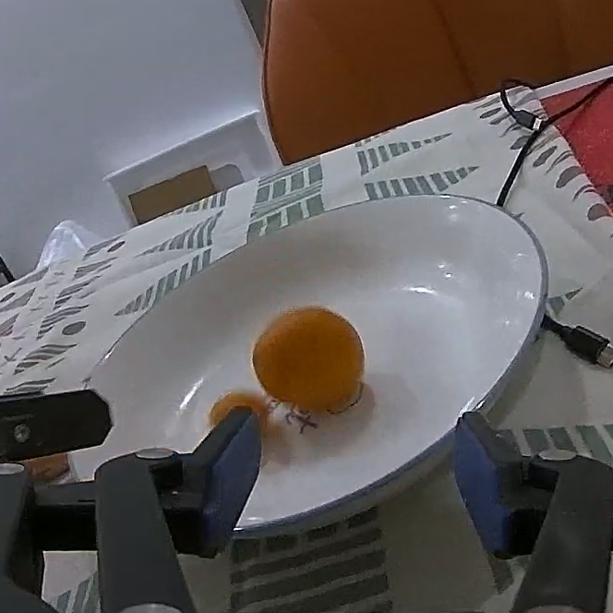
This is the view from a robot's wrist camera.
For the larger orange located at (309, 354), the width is 4.4 cm.
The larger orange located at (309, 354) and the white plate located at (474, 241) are 8.9 cm apart.
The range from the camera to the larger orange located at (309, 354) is 26.3 cm.
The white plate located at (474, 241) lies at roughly 29.8 cm from the camera.
